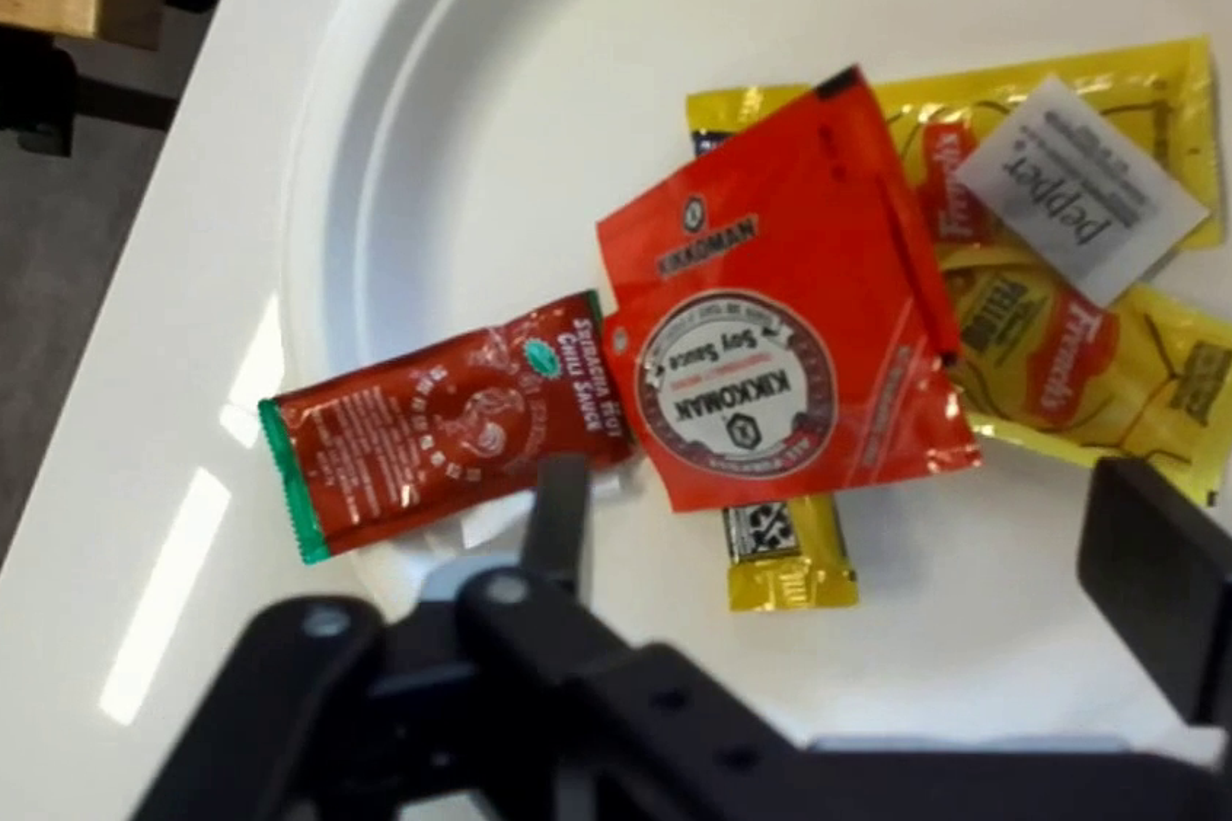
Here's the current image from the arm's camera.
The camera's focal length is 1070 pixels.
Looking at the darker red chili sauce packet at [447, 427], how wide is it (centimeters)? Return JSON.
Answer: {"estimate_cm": 3.5}
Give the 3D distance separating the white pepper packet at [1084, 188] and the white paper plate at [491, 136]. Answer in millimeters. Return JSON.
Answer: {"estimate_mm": 121}
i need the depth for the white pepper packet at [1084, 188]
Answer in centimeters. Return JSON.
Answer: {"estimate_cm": 19.6}
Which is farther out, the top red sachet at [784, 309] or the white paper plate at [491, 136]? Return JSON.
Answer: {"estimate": "white paper plate"}
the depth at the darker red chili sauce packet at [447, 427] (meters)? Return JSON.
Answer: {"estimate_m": 0.228}
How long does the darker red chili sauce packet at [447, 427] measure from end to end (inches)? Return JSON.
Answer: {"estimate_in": 2.9}
